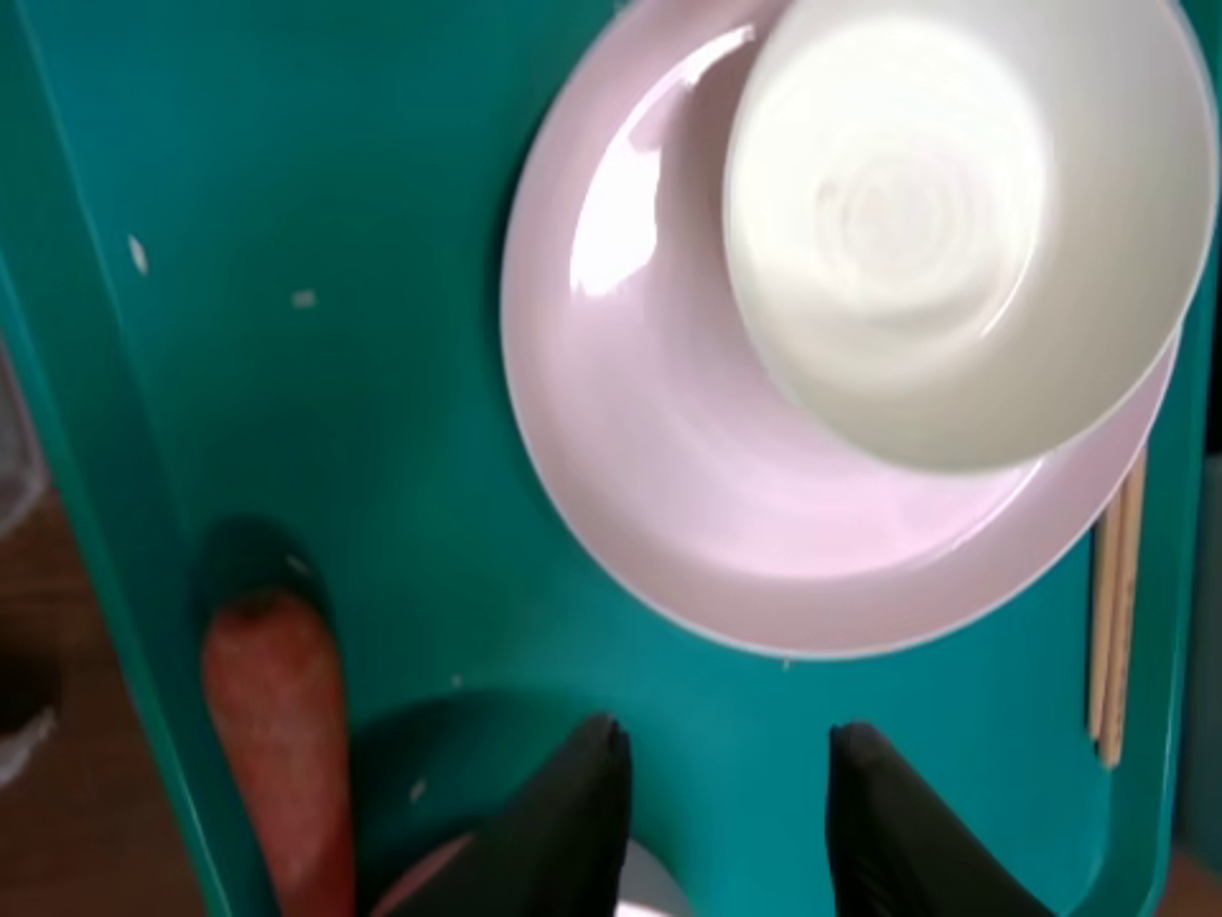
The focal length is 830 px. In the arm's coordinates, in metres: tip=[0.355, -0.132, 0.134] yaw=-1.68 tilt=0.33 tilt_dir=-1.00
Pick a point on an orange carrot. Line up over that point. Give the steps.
Orange carrot: pixel (273, 673)
Spot straight below the gripper: (599, 466)
Offset right in the picture ≈ -0.078 m
Offset up in the picture ≈ -0.040 m
Picture right, in the arm's axes = (cos(yaw), sin(yaw)) = (cos(-1.68), sin(-1.68)) = (-0.109, -0.994)
Picture up, in the arm's axes = (-sin(yaw), cos(yaw)) = (0.994, -0.109)
Move = offset right × picture right + offset up × picture up = -0.078 × (-0.109, -0.994) + (-0.040) × (0.994, -0.109) = (-0.031, 0.082) m
New position = tip + move = (0.355, -0.132) + (-0.031, 0.082) = (0.324, -0.050) m
Distance to move = √((-0.031)² + 0.082²) = 0.088 m
Lined up before the move (within 0.02 m)? 0.088 ≥ 0.02, so no
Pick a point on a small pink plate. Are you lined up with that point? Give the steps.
Small pink plate: pixel (810, 551)
Spot straight below the gripper: (599, 466)
Offset right in the picture ≈ 0.061 m
Offset up in the picture ≈ -0.030 m
Picture right, in the arm's axes = (cos(yaw), sin(yaw)) = (cos(-1.68), sin(-1.68)) = (-0.109, -0.994)
Picture up, in the arm's axes = (-sin(yaw), cos(yaw)) = (0.994, -0.109)
Move = offset right × picture right + offset up × picture up = 0.061 × (-0.109, -0.994) + (-0.030) × (0.994, -0.109) = (-0.036, -0.057) m
New position = tip + move = (0.355, -0.132) + (-0.036, -0.057) = (0.319, -0.189) m
Distance to move = √((-0.036)² + (-0.057)²) = 0.067 m
Lined up (within 0.02 m)? 0.067 ≥ 0.02, so no
